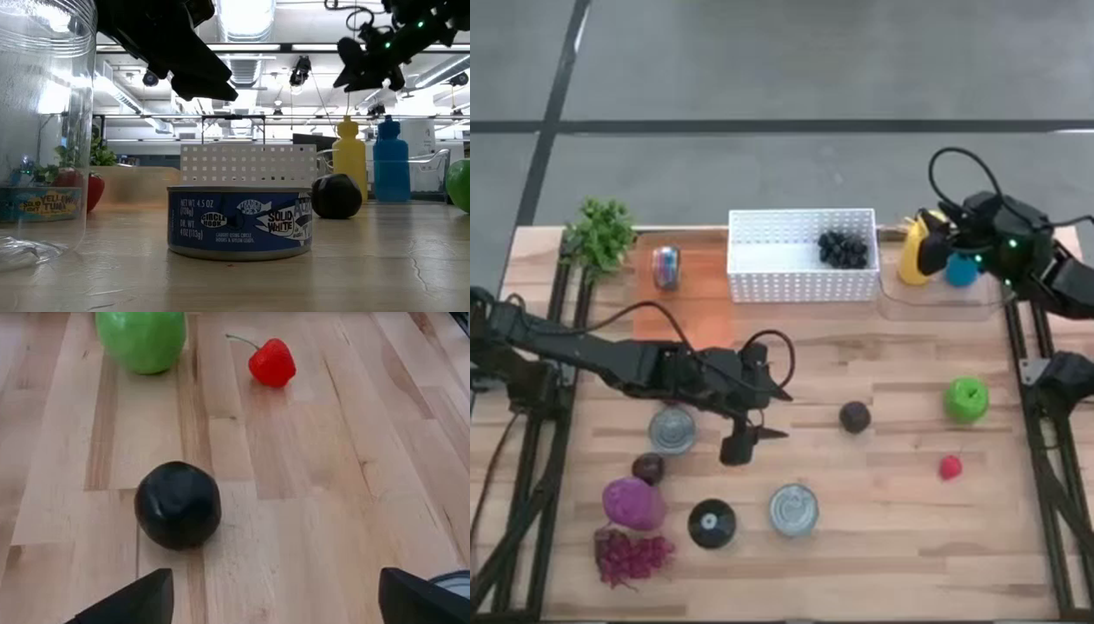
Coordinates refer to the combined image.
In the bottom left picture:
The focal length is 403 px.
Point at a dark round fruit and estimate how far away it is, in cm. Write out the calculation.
Position in the image: (177, 503)
Endpoints: (177, 461), (177, 550)
Apparent size = 550 − 461 = 89 px
Actual size ≈ 5.7 cm
Distance = focal length × actual size / apparent size = 403 × 5.7 / 89 = 25.8 cm
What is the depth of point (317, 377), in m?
0.40
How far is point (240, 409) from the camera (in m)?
0.36
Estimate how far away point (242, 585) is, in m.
0.26
